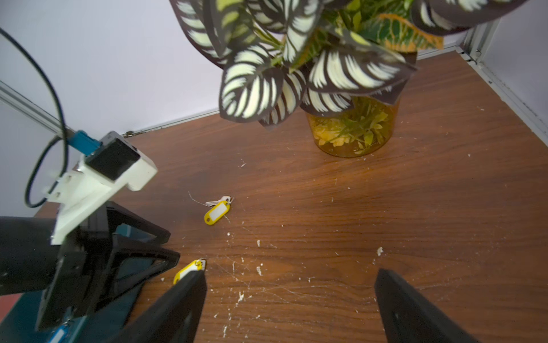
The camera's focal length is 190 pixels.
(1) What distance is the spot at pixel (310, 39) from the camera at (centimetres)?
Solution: 12.4 cm
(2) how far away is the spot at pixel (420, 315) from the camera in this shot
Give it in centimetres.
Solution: 6.5 cm
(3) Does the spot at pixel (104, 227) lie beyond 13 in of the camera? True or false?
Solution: false
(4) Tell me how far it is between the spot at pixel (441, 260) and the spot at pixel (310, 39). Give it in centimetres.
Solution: 24.8 cm
